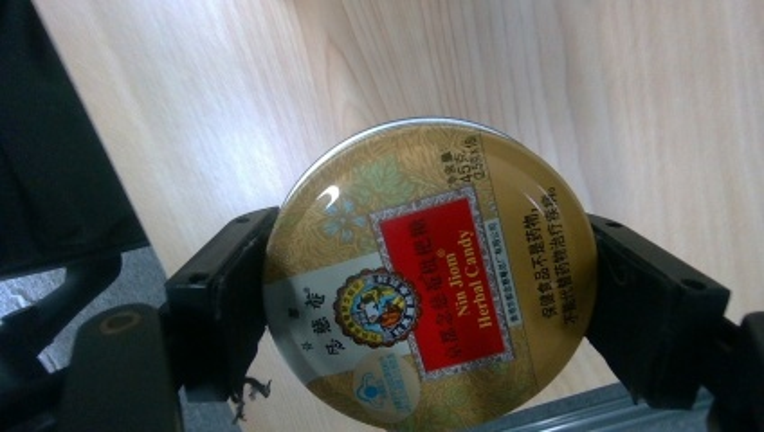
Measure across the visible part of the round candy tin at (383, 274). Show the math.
True span ~ 6.9 cm
Opposite edges: (265, 274), (595, 274)
Apparent span = 595 - 265 = 330 px
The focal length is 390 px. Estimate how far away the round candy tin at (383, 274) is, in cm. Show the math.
Depth = focal length * true span / apparent span = 390 * 6.9 / 330 = 8.2 cm
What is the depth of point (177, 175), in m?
0.206
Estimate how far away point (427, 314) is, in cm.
8.1
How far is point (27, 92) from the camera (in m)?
0.231
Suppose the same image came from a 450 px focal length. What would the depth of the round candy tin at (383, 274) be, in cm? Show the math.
Depth = focal length * true span / apparent span = 450 * 6.9 / 330 = 9.4 cm
